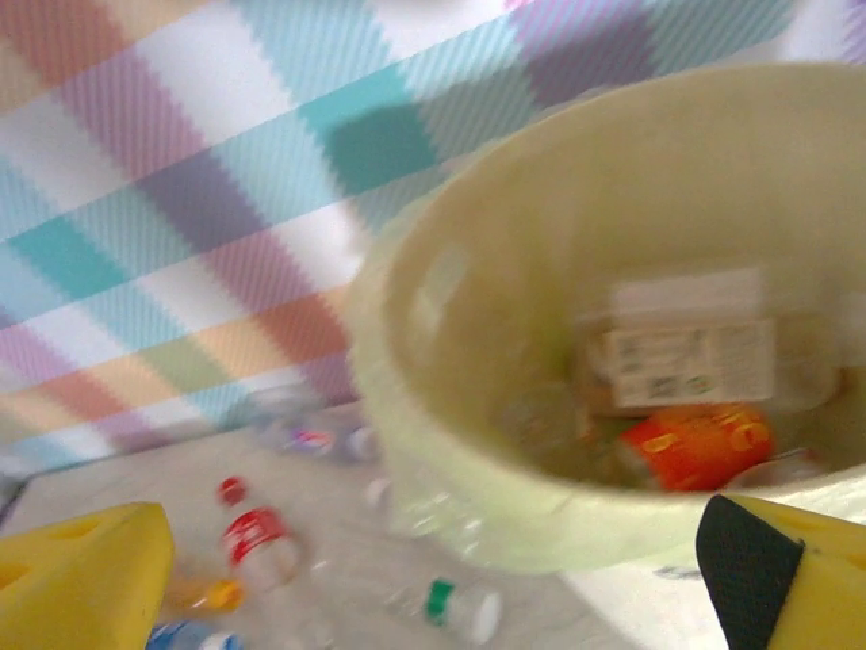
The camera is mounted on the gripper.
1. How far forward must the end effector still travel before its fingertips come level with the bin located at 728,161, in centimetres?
26.3 centimetres in the pointing direction.
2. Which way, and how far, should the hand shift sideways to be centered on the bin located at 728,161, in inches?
That's 7.1 inches to the right.
